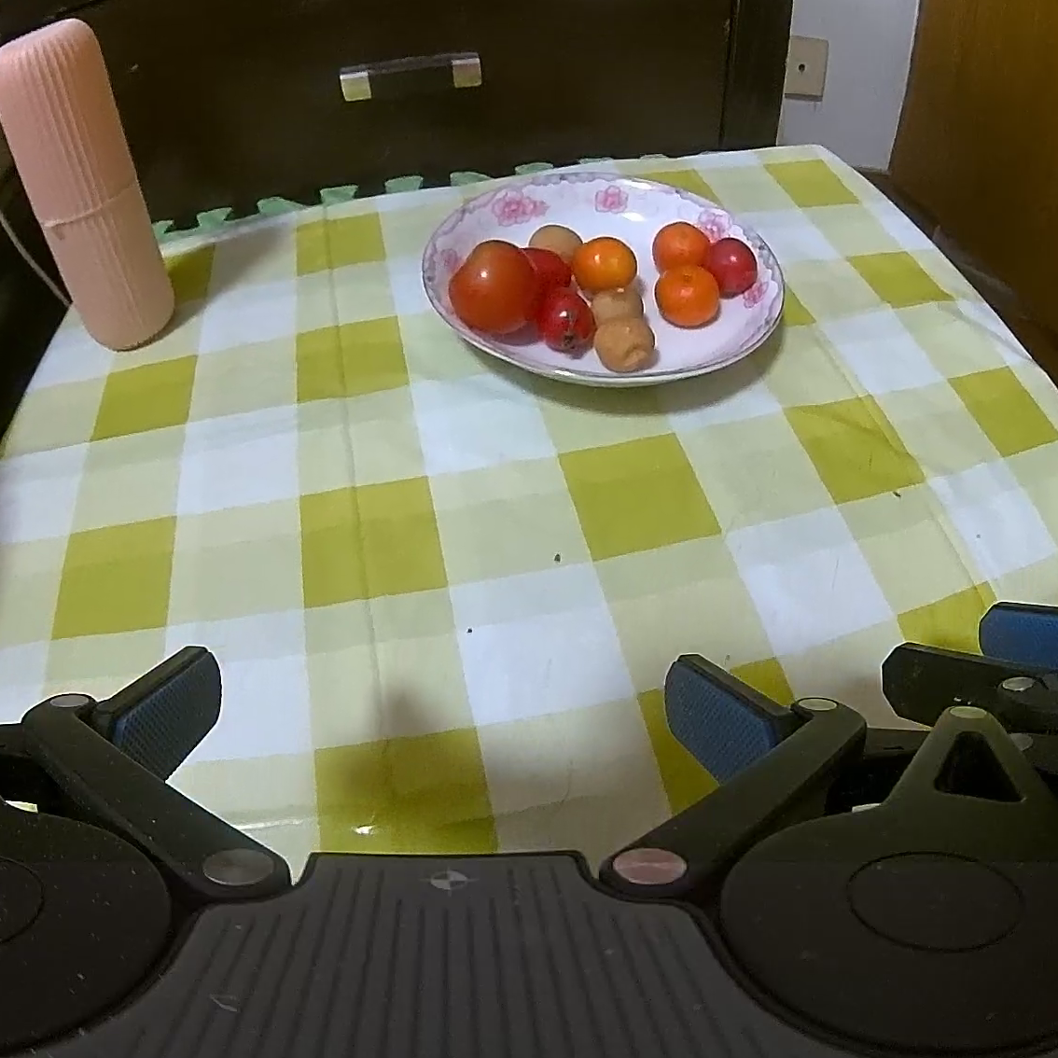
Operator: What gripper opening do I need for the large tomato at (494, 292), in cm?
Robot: 3.9 centimeters
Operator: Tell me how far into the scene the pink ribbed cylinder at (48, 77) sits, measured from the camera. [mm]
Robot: 237 millimeters
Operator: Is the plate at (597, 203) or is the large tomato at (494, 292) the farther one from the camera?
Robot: The plate
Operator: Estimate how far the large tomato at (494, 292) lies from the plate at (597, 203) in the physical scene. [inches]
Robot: 5.3 inches
